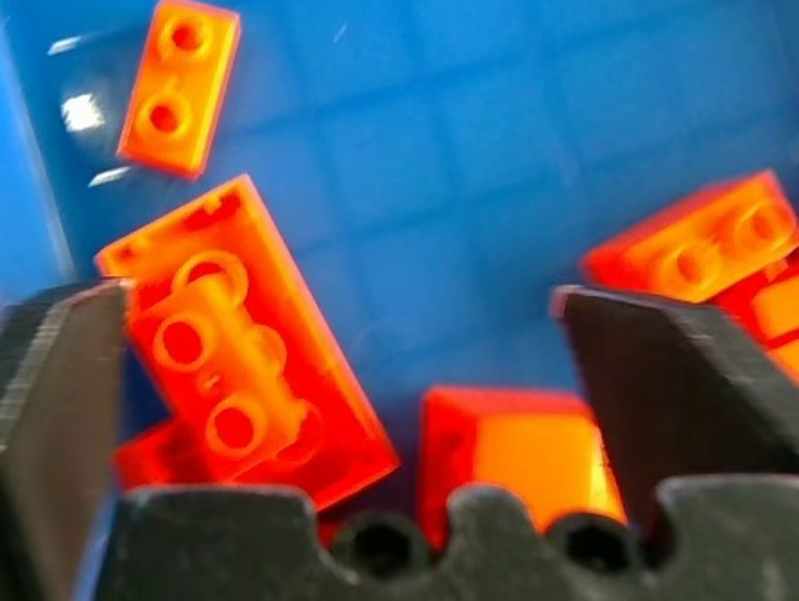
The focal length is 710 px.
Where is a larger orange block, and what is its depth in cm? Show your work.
Pixel: (190, 42)
Opposite edges: (158, 167), (202, 5)
Apparent size = √((202 - 158)² + (167 - 5)²) = 168 px
Real size ≈ 3.2 cm
Depth = focal length × real size / apparent size = 710 × 3.2 / 168 = 13.5 cm
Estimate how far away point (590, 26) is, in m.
0.15
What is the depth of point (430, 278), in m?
0.15
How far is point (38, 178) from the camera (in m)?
0.14
